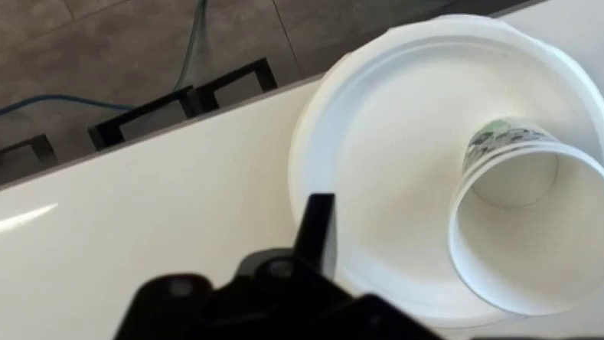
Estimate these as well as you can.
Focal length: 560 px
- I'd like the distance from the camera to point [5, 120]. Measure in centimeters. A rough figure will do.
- approximately 151 cm
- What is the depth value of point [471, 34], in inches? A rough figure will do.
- approximately 13 in
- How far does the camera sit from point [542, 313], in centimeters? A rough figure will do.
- approximately 27 cm
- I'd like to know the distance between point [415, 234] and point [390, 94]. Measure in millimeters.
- approximately 107 mm
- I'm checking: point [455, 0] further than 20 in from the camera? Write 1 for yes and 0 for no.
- 1
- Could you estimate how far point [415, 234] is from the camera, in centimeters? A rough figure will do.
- approximately 41 cm
